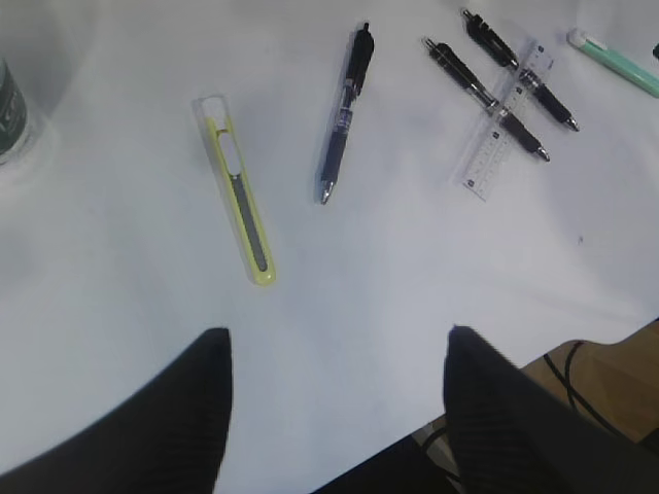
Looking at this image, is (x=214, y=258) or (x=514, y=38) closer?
(x=214, y=258)

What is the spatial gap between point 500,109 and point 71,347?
0.36 m

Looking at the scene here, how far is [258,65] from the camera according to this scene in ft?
1.18

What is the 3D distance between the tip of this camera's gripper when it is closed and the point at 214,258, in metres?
0.22

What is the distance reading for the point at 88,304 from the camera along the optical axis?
11.80 inches

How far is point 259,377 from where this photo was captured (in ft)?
1.08

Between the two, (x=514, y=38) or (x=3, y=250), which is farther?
(x=514, y=38)

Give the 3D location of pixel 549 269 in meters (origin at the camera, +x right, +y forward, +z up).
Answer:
(0.184, 0.430, -0.033)

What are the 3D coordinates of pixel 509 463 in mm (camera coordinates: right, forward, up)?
(29, 82, -38)

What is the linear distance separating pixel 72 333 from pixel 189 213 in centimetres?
9.7

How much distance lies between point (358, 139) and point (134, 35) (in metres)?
0.17

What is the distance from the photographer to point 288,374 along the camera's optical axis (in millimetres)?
337

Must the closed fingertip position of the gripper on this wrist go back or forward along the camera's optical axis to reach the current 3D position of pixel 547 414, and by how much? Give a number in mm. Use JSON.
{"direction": "back", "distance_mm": 39}

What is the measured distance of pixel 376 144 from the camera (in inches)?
15.21

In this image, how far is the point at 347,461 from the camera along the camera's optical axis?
34.3 cm

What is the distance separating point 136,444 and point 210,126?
0.28 metres

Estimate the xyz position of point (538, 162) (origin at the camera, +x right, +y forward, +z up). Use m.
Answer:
(0.180, 0.442, 0.059)

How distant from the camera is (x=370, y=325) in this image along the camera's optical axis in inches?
14.31

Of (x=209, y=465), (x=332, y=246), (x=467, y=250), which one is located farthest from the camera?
(x=467, y=250)

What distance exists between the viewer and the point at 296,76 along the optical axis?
37.0 cm

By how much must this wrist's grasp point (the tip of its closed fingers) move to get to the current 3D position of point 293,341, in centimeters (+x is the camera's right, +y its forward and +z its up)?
(-2.7, 22.1, -4.3)

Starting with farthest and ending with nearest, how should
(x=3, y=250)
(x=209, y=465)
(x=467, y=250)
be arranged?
1. (x=467, y=250)
2. (x=3, y=250)
3. (x=209, y=465)

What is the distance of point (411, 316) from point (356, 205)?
92 millimetres

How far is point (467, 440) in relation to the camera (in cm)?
10.3

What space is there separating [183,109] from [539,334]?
0.32 meters

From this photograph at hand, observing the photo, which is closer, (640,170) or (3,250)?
(3,250)

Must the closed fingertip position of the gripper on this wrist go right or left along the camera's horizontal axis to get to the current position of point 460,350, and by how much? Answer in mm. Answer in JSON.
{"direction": "right", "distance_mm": 25}
